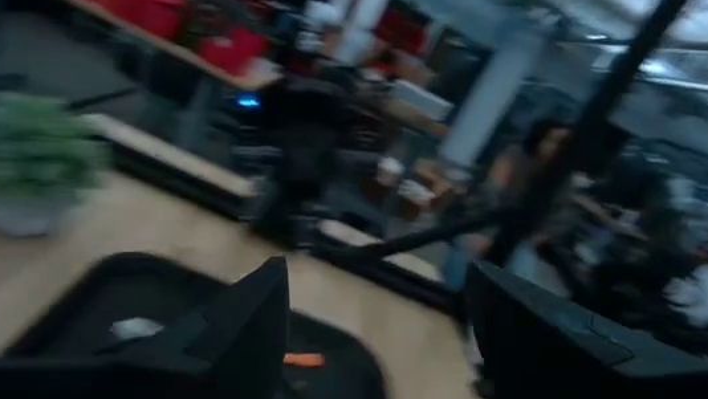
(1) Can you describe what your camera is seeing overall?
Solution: The view is tilted and blurred, showing a pale tabletop with a dark tray that holds a whitish item and an orange one. A leafy green plant in a pale pot is at the left, and dark bars cross the view. Behind them is a cluttered indoor workspace with boxes, red items and a person on the right.
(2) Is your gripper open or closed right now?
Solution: My gripper is open, with a wide gap between its two fingers.
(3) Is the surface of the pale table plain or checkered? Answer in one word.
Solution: Plain
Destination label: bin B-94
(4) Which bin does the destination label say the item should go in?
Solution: The label says it should go in bin B-94.
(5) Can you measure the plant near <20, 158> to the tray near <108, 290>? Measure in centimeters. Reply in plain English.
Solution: I'd say 15.5 cm.
